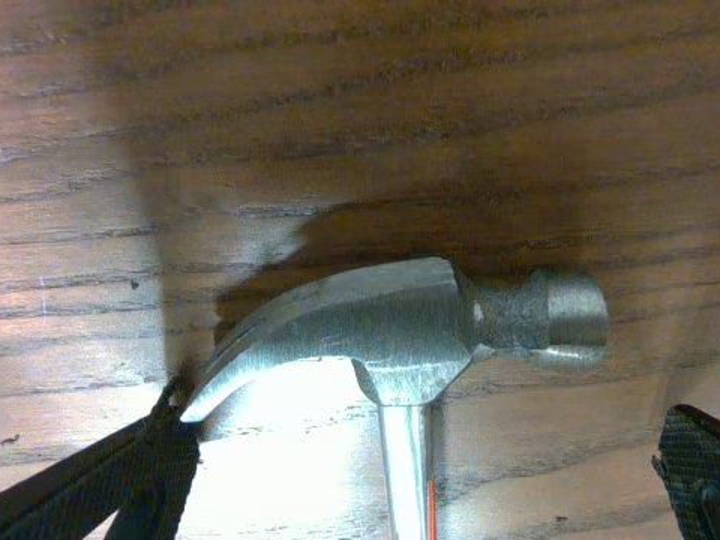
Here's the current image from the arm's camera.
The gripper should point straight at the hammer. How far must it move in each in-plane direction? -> 0.3 centimeters to the left; 3.5 centimeters up
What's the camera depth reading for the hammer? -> 7.2 centimeters
